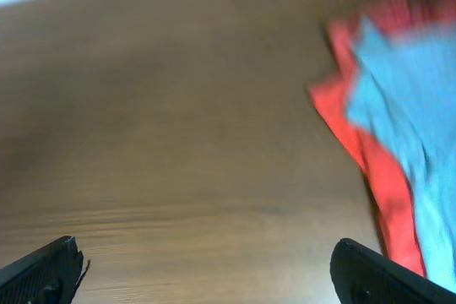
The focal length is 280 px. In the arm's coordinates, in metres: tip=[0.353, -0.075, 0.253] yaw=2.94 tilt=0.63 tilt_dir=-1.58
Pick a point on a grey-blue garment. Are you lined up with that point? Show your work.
Grey-blue garment: pixel (413, 105)
Going straight down, the gripper lands at: (233, 216)
Error right in the image: about 0.223 m
Error up in the image: about 0.137 m
Image right, in the arm's axes = (cos(yaw), sin(yaw)) = (cos(2.94), sin(2.94)) = (-0.980, 0.200)
Image up, in the arm's axes = (-sin(yaw), cos(yaw)) = (-0.200, -0.980)
Move = error right * image right + error up * image up = 0.223 * (-0.980, 0.200) + 0.137 * (-0.200, -0.980) = (-0.246, -0.090) m
New position = tip + move = (0.353, -0.075) + (-0.246, -0.090) = (0.107, -0.165) m
Length of the move = sqrt((-0.246)^2 + (-0.090)^2) = 0.262 m
Lined up (within 0.02 m)? 0.262 >= 0.02, so no
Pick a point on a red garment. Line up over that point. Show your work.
Red garment: pixel (394, 17)
Going straight down, the gripper lands at: (233, 216)
Error right in the image: about 0.223 m
Error up in the image: about 0.270 m
Image right, in the arm's axes = (cos(yaw), sin(yaw)) = (cos(2.94), sin(2.94)) = (-0.980, 0.200)
Image up, in the arm's axes = (-sin(yaw), cos(yaw)) = (-0.200, -0.980)
Move = error right * image right + error up * image up = 0.223 * (-0.980, 0.200) + 0.270 * (-0.200, -0.980) = (-0.273, -0.220) m
New position = tip + move = (0.353, -0.075) + (-0.273, -0.220) = (0.080, -0.295) m
Length of the move = sqrt((-0.273)^2 + (-0.220)^2) = 0.351 m
Lined up before moving (within 0.02 m)? 0.351 >= 0.02, so no
